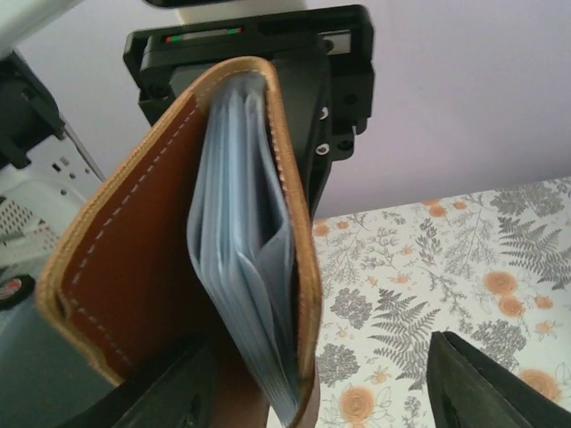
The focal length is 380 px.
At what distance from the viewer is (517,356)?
41.3 centimetres

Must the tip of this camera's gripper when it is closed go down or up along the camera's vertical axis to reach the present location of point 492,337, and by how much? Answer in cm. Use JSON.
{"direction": "down", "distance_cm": 11.4}

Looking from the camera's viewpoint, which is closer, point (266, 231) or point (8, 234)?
point (266, 231)

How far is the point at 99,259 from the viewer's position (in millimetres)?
67

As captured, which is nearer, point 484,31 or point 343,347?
point 343,347

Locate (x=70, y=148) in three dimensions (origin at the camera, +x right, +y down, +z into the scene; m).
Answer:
(-0.202, -0.062, 0.377)

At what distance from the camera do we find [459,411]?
5.9cm

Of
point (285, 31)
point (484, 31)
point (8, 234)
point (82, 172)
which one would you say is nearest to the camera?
point (285, 31)

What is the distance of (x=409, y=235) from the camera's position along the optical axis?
61.2cm

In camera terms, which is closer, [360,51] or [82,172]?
[360,51]

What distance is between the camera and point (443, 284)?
1.701ft

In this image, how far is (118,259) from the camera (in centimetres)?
7.1

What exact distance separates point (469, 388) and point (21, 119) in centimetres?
39.6

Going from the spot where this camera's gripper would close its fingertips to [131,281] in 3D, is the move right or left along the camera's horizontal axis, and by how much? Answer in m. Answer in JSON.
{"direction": "left", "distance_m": 0.039}

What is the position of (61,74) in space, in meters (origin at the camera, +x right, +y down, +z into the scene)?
(-0.358, -0.224, 0.643)

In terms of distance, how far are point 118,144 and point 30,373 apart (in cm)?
39.2

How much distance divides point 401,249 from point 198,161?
547mm

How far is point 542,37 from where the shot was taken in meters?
0.521

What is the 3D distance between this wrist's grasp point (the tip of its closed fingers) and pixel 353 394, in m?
0.395

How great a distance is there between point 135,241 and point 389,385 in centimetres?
43.7

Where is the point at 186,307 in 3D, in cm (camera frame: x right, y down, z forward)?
(-2.2, 2.1, 8.8)

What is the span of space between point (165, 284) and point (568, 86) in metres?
0.699

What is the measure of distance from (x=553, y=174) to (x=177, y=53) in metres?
0.732

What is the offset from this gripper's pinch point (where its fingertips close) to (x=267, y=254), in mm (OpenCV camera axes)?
(-13, -28, -27)

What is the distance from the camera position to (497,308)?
0.467m

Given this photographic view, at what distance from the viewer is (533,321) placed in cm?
43.8

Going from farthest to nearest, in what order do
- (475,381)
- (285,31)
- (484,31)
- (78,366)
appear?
(78,366) → (484,31) → (285,31) → (475,381)
